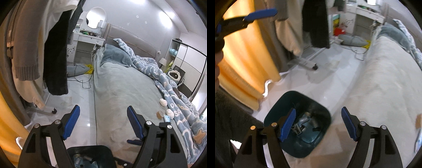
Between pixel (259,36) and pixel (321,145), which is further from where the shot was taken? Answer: pixel (259,36)
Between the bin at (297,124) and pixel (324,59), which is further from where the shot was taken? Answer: pixel (324,59)
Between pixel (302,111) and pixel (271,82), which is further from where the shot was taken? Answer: pixel (271,82)
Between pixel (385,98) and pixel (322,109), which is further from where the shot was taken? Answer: pixel (322,109)
